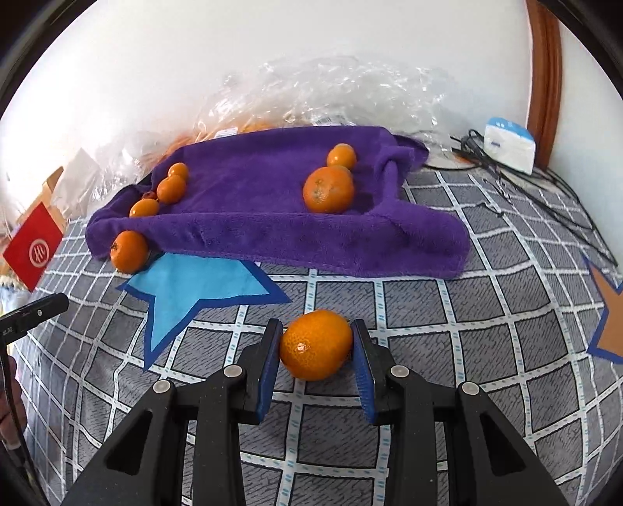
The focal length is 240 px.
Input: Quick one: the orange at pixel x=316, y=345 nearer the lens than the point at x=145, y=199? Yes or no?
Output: yes
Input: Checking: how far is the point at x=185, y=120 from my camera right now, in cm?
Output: about 41.6 centimetres
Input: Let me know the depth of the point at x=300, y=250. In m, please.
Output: about 0.155 metres
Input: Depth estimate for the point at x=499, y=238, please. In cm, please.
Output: about 15.3 centimetres
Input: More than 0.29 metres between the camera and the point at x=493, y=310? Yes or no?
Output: no
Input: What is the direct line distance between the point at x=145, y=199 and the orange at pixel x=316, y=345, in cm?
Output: about 25.7 centimetres
